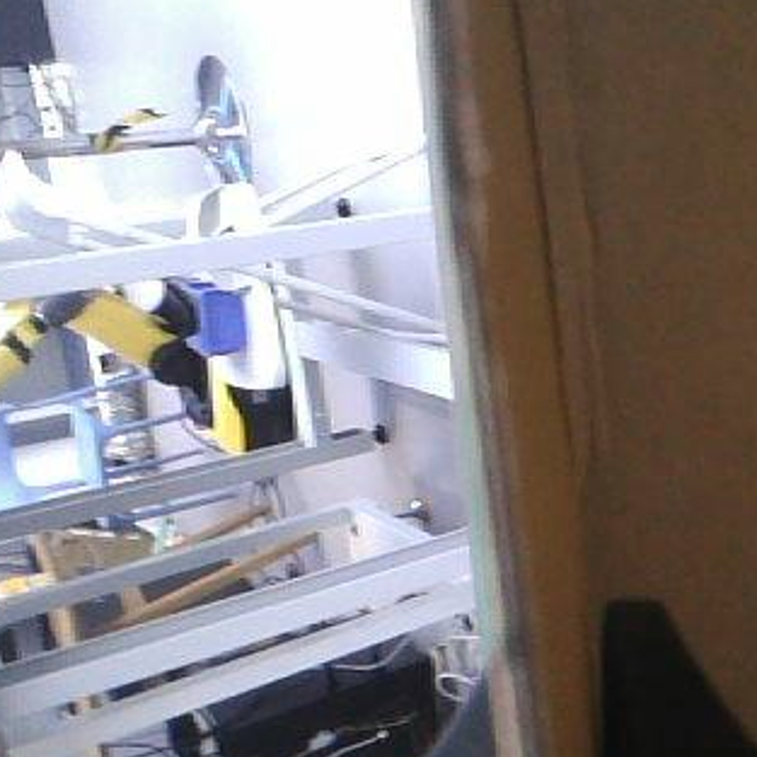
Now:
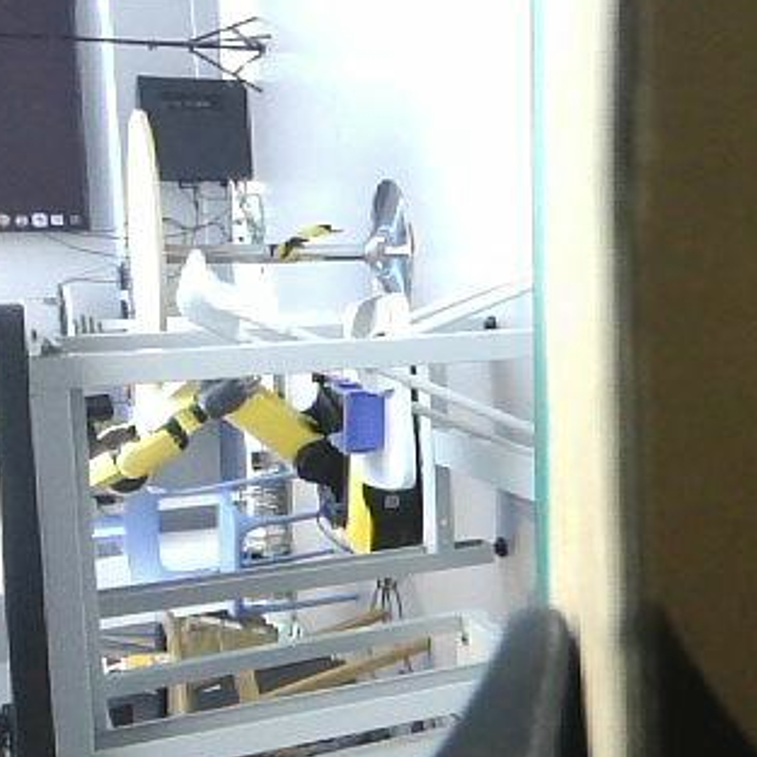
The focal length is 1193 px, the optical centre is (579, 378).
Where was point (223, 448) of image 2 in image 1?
[67, 355]
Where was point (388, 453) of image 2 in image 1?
[252, 352]
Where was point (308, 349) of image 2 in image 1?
[154, 253]
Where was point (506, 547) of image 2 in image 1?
[386, 434]
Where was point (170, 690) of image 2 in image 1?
[52, 614]
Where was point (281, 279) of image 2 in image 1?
[107, 172]
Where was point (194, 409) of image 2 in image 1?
[33, 321]
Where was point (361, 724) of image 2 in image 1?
[263, 631]
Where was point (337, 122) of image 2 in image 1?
out of view
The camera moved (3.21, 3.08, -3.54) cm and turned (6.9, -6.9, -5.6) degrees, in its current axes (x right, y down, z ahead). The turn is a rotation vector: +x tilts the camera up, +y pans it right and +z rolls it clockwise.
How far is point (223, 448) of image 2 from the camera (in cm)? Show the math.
In image 1: (67, 355)
Lens distortion: small
Corrected for the turn = (67, 355) rotated by (-6.9, 6.9, 5.6) degrees = (226, 456)
Parallax in y = 456 - 448 = 8 px, too small to triangulate
Depth ≈ 510.1 cm
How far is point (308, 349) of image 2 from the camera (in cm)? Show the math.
In image 1: (154, 253)
Lens distortion: small
Corrected for the turn = (154, 253) rotated by (-6.9, 6.9, 5.6) degrees = (319, 367)
Parallax in y = 367 - 349 = 18 px
Pixels from centre = 367 - 378 = -11 px
Depth = (focal length · move down - pixels from centre · move ahead) / parallax = (1193 · 3.08 - (-11) · (-3.54)) / 18 = (3674.44 - 38.94) / 18 = 3635.5 / 18 = 202.0 cm
